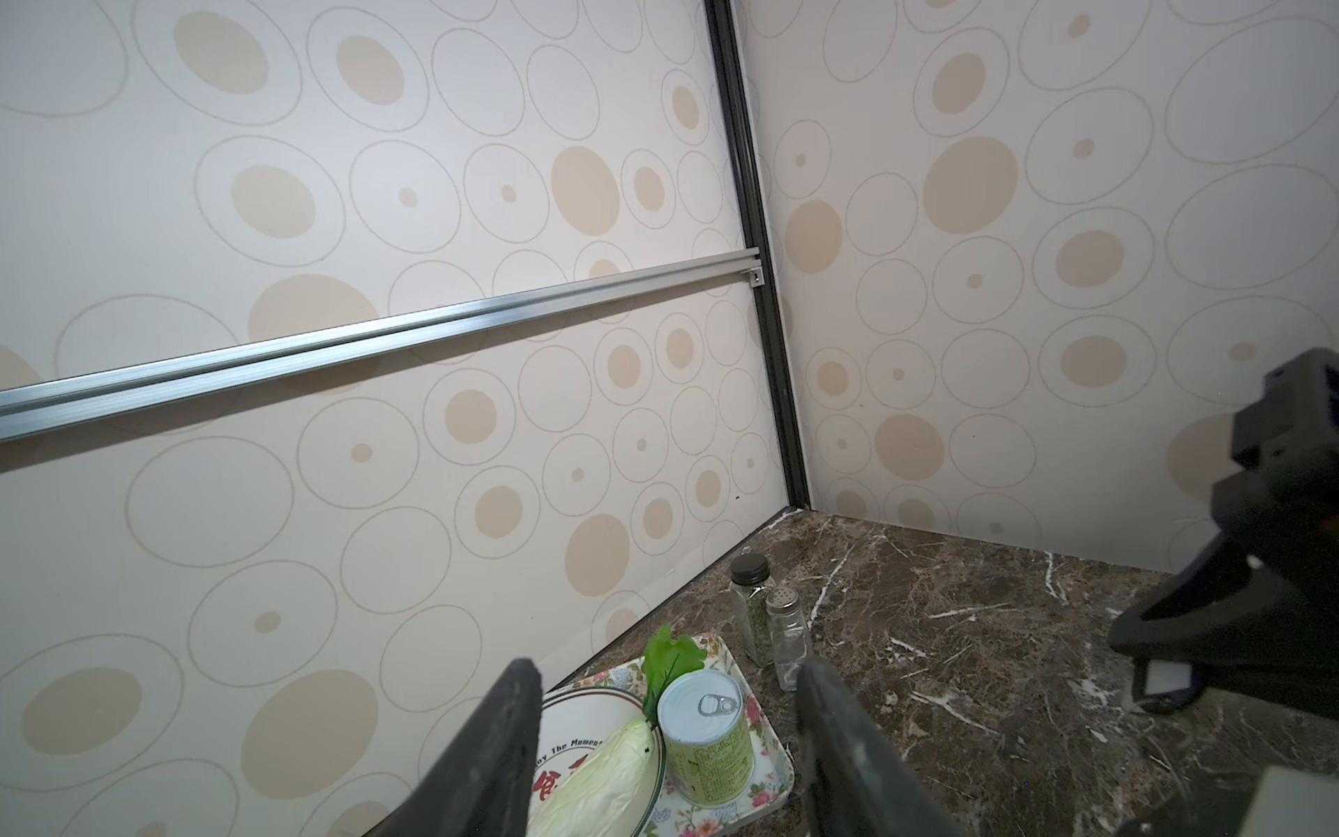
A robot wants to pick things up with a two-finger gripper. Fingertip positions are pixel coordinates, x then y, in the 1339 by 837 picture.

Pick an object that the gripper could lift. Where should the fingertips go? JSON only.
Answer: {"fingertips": [[727, 599], [808, 607]]}

